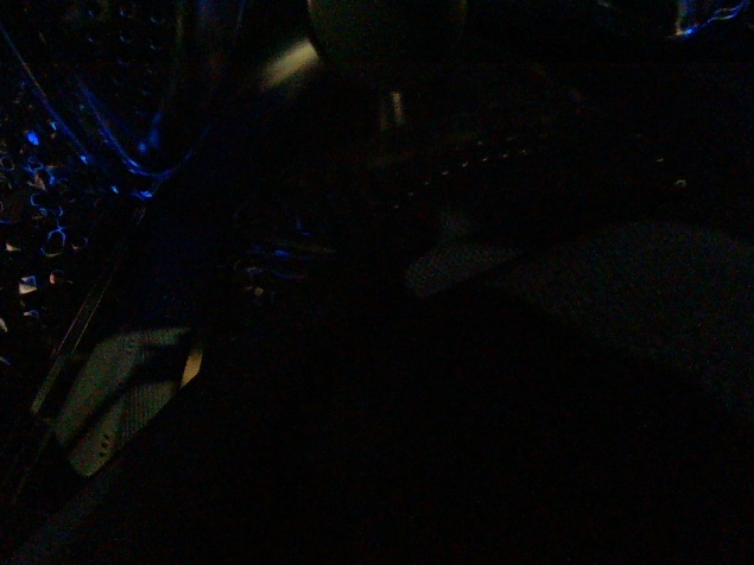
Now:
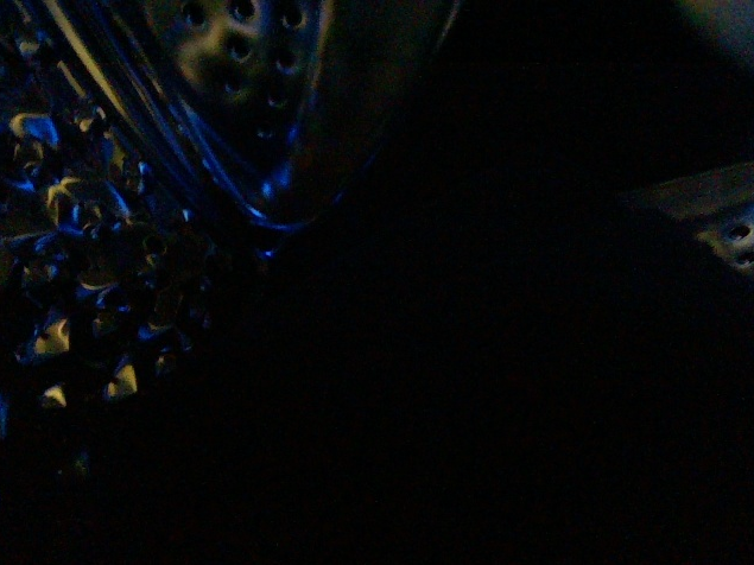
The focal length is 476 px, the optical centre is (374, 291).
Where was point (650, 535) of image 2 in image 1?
on the gripper
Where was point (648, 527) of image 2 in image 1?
on the gripper
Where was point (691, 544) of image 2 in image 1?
on the gripper
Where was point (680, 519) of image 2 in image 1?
on the gripper
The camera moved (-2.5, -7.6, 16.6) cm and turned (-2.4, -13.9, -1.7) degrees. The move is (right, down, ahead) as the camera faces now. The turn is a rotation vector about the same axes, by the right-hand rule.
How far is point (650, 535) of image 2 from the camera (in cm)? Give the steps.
Match in image 1: it moves with the camera, so can't triangulate
Estimated depth ≈ 6.8 cm
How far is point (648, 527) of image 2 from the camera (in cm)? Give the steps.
Match in image 1: it moves with the camera, so can't triangulate
Estimated depth ≈ 6.9 cm
